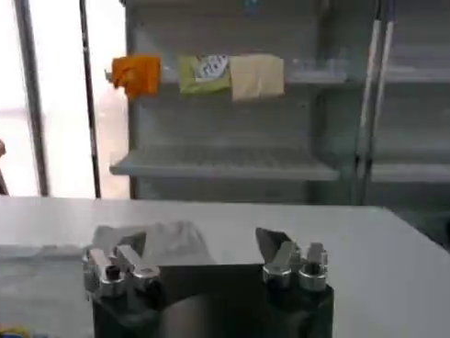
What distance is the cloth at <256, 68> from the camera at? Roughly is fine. Approximately 43 inches
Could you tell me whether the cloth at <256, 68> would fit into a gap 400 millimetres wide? Yes
